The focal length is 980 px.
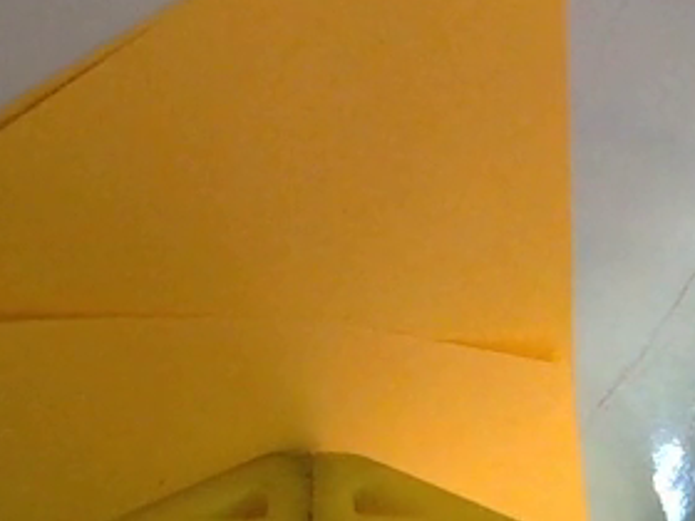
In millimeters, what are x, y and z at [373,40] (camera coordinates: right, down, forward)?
(2, -18, 79)

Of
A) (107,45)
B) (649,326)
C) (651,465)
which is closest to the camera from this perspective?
(107,45)

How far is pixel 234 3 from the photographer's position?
0.07 metres

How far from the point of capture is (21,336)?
66mm

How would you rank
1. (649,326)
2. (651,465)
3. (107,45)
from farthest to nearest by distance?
(651,465) > (649,326) > (107,45)

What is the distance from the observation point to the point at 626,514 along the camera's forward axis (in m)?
0.18

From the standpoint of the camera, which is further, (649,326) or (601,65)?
(649,326)

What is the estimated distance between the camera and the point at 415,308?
9.8 centimetres

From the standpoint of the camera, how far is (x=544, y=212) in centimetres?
10.8

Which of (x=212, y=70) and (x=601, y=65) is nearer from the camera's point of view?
(x=212, y=70)

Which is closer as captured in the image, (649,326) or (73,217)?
(73,217)

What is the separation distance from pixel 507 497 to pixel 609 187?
4.1 centimetres

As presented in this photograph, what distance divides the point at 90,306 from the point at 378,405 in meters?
0.04

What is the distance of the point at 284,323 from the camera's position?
0.278 feet

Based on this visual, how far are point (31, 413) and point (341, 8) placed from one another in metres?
0.04

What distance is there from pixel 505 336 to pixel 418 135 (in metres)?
0.03

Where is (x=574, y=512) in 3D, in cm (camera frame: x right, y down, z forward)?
(3.2, 3.5, 14.5)

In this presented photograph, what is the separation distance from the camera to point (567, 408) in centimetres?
13.0

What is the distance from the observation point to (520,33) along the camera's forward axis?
0.09 metres

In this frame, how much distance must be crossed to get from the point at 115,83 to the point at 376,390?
4.6 centimetres

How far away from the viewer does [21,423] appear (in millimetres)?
69

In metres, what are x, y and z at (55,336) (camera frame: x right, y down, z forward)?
(-0.020, 0.005, 0.068)
